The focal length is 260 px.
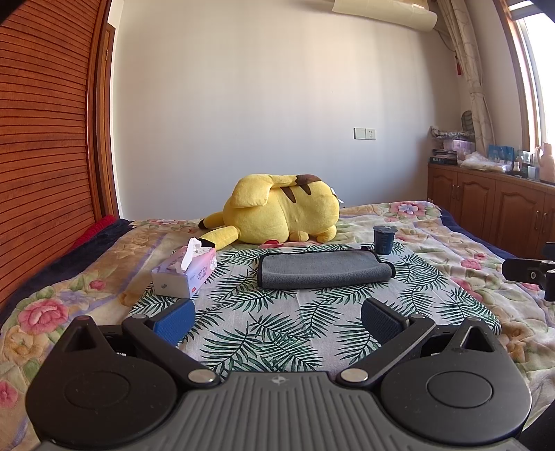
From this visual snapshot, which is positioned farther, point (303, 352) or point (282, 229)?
point (282, 229)

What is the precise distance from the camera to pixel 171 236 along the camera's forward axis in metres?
0.856

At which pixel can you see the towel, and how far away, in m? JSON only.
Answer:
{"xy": [324, 269], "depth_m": 0.556}

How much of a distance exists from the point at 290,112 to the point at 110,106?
54.58 inches

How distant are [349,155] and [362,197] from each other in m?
0.334

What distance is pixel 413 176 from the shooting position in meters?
1.815

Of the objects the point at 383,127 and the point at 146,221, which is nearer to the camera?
the point at 146,221

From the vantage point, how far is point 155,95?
1505 mm

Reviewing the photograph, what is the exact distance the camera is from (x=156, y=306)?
44.1 centimetres

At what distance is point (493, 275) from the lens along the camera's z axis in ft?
1.646

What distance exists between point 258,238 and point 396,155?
1507mm

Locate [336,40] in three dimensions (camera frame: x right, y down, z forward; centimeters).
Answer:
(41.5, -147.4, 144.8)

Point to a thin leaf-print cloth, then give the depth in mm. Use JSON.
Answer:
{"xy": [278, 323], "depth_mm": 401}

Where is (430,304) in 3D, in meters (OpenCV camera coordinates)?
(0.283, 0.120, 0.415)

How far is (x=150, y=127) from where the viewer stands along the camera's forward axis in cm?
158.2

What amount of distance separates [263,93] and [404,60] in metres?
1.184

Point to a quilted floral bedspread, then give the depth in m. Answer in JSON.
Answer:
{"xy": [430, 236], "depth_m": 0.821}

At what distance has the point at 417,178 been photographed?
1819 mm

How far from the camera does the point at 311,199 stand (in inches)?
32.00

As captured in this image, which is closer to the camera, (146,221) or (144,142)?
(146,221)
